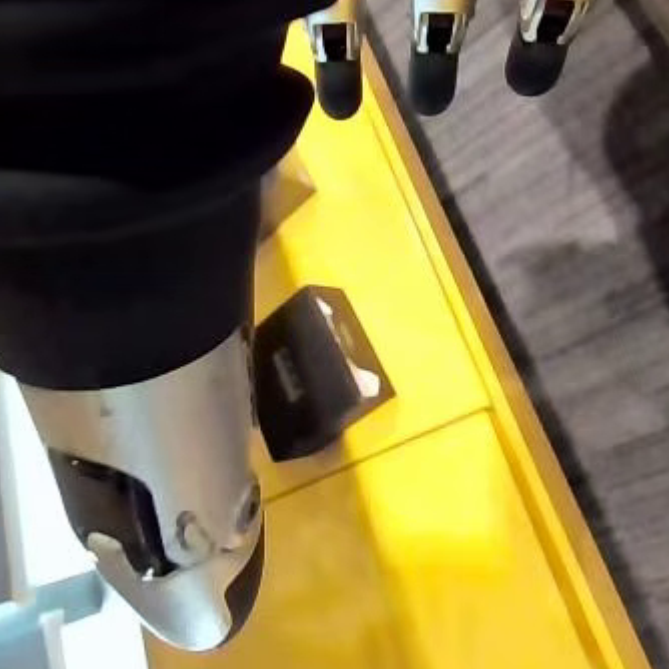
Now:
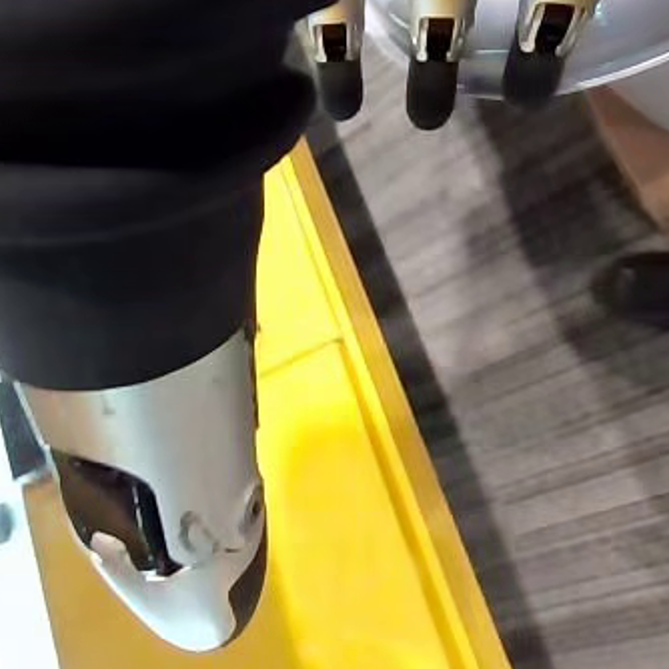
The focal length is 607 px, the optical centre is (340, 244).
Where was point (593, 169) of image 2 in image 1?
out of view
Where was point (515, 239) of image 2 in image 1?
[661, 297]
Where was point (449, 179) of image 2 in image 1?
[578, 231]
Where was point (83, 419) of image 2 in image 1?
on the gripper
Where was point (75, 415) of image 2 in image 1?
on the gripper
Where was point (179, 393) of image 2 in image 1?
on the gripper
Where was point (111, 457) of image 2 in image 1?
on the gripper
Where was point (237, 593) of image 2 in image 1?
on the gripper
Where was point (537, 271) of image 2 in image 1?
out of view
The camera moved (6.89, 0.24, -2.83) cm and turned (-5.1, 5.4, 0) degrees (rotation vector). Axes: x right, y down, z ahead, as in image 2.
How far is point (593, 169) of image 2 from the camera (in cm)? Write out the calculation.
Match in image 1: out of view, so can't triangulate
Depth ≈ 61.8 cm
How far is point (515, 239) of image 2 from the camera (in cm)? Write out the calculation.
Match in image 1: (661, 297)
Lens distortion: small
With the camera's turn undone = (661, 297) rotated by (5.1, -5.4, 0) degrees = (590, 242)
Shift in x = 590 − 515 = 75 px
Pixels from centre = 590 − 340 = 250 px
Depth = (focal length × move right − pixels from centre × move ahead) ÷ shift = (607 × 6.89 − 250 × (-2.83)) ÷ 75 = (4182.23 − (-707.5)) ÷ 75 = 4889.73 ÷ 75 = 65.2 cm
